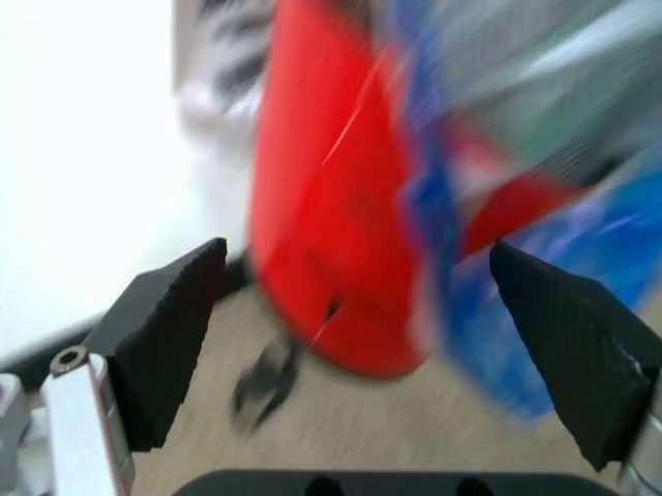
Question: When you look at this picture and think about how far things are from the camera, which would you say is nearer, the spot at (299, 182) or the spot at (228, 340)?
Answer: the spot at (299, 182)

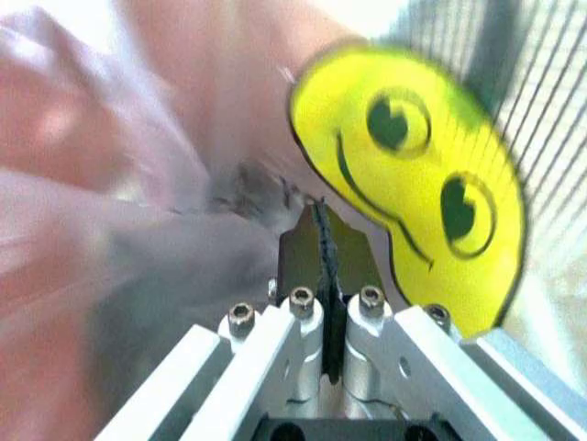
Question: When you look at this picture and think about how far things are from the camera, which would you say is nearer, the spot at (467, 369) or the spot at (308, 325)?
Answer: the spot at (467, 369)

